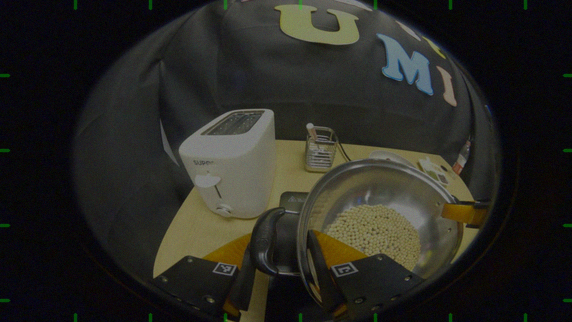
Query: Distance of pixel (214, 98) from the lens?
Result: 44.5 cm.
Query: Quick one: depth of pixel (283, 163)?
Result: 43.3 cm.
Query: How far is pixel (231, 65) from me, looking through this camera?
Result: 36.6 cm.
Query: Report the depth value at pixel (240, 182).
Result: 19.8 cm.
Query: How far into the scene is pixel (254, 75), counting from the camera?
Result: 40.2 cm.
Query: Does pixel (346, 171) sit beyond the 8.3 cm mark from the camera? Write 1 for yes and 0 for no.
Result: 1
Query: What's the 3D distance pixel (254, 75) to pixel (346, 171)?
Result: 46.2 cm.
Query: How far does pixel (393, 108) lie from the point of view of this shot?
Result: 44.4 cm.
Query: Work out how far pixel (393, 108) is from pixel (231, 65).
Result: 68.0 cm.
